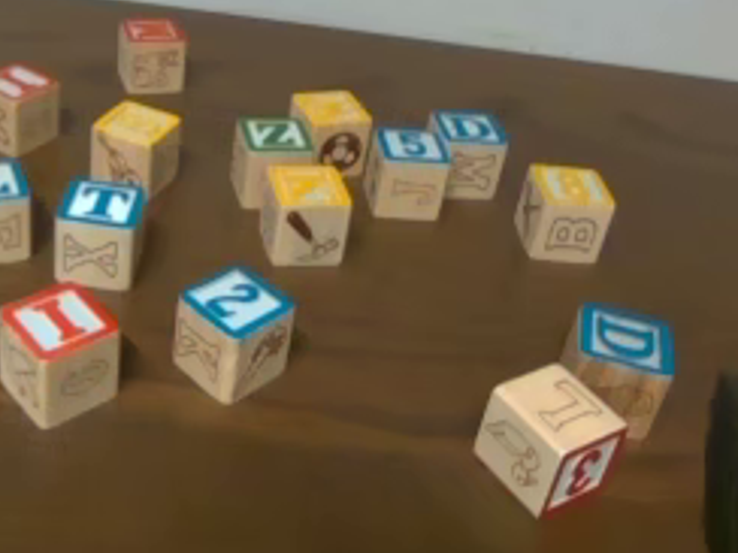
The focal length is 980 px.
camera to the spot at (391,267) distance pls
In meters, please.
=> That's 0.418 meters.
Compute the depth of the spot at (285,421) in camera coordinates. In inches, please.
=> I'd estimate 13.4 inches.
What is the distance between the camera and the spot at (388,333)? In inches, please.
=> Roughly 15.1 inches from the viewpoint.
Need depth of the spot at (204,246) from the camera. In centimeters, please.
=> It's about 40.8 centimeters away.
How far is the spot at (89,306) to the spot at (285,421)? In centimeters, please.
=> About 7.7 centimeters, straight-line.
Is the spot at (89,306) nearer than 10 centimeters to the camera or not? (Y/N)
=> N
